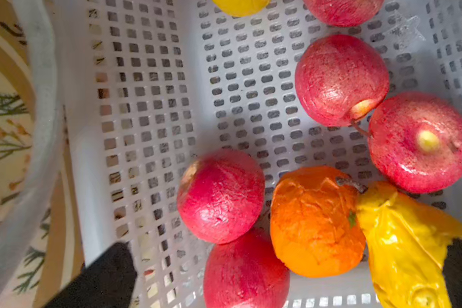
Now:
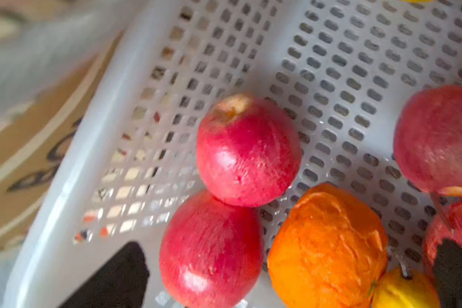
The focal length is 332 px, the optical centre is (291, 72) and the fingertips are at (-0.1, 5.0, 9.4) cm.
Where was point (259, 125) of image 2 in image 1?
[210, 173]
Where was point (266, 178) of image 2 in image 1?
[236, 203]
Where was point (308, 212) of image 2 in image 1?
[276, 203]
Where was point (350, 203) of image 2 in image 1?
[303, 173]
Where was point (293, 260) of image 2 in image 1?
[285, 242]
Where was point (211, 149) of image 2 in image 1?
[190, 214]
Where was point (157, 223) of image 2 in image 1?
[198, 297]
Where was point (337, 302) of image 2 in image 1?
[325, 245]
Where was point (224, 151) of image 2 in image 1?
[197, 209]
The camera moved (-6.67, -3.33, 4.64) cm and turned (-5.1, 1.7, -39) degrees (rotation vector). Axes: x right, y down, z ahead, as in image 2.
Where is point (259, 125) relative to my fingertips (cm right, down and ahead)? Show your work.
Match in image 1: (210, 173)
Lens distortion: small
With the camera's turn undone = (210, 173) rotated by (5.1, -1.7, 39) degrees = (166, 69)
Parallax in x = 166 − 259 = -93 px
Pixels from centre = 166 − 291 = -125 px
Depth = (focal length × move right − pixels from centre × move ahead) / parallax = (332 × (-6.67) − (-125) × 4.64) / (-93) = (-2214.44 − (-580)) / (-93) = -1634.44 / (-93) = 17.6 cm
Right of the camera ≈ -1.7 cm
Down from the camera ≈ 2.6 cm
From the fingertips = (right, down, depth) − fingertips = (-1.7, 2.6, 17.6) − (-0.1, 5.0, 9.4) = (-1.6, -2.4, 8.2) cm
Is that point where the fingertips would close? no
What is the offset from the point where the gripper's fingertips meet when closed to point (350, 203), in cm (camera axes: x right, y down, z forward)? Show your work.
Match in image 1: (303, 173)
Lens distortion: small
With the camera's turn undone = (303, 173) rotated by (5.1, -1.7, 39) degrees = (238, 126)
Parallax in x = 238 − 350 = -112 px
Pixels from centre = 238 − 291 = -53 px
Depth = (focal length × move right − pixels from centre × move ahead) / parallax = (332 × (-6.67) − (-53) × 4.64) / (-112) = (-2214.44 − (-245.92)) / (-112) = -1968.52 / (-112) = 17.6 cm
Right of the camera ≈ 3.2 cm
Down from the camera ≈ 6.5 cm
From the fingertips = (right, down, depth) − fingertips = (3.2, 6.5, 17.6) − (-0.1, 5.0, 9.4) = (3.3, 1.5, 8.2) cm
Is that point where the fingertips would close? no
